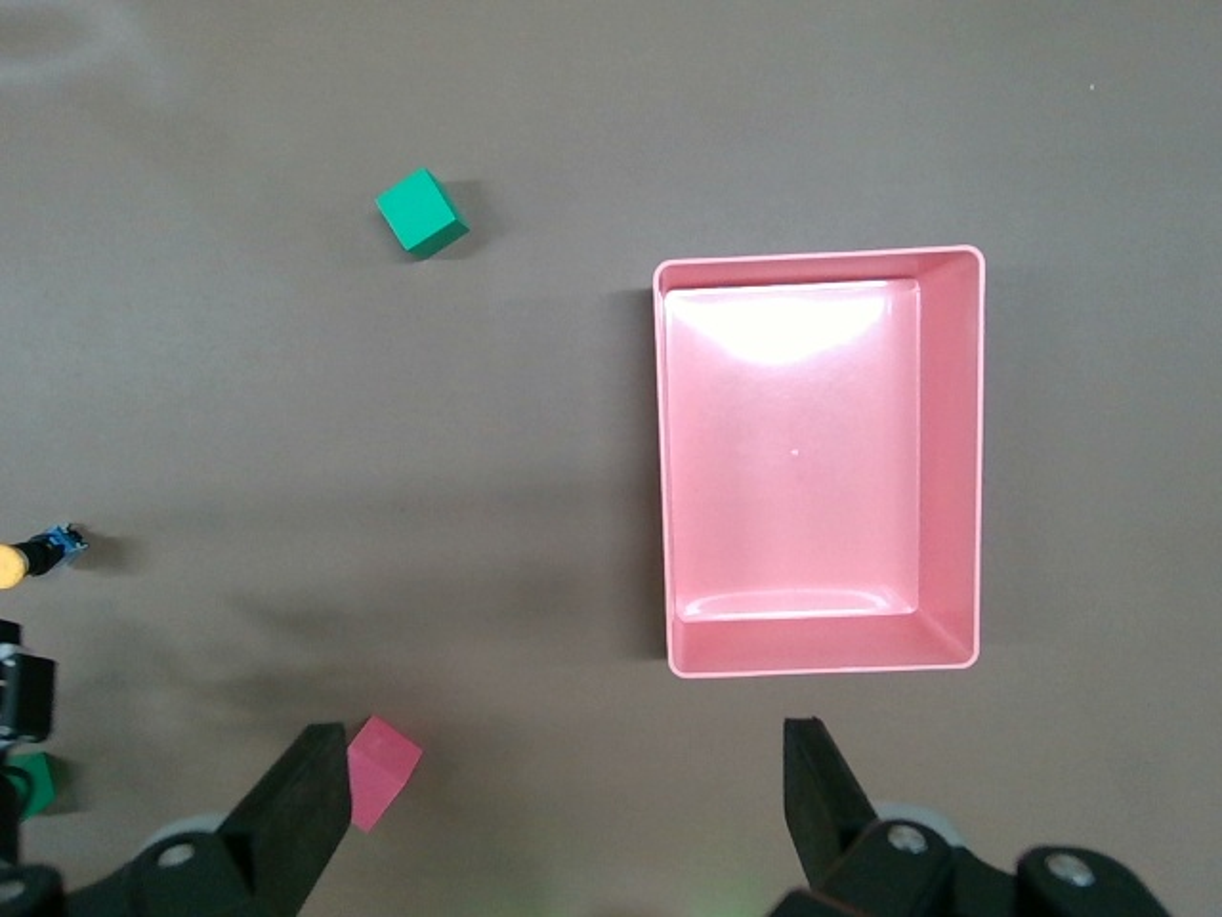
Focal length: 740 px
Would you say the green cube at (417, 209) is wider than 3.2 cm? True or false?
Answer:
True.
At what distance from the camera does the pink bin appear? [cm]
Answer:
About 64.4 cm.
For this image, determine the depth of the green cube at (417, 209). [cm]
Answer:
About 58.8 cm.
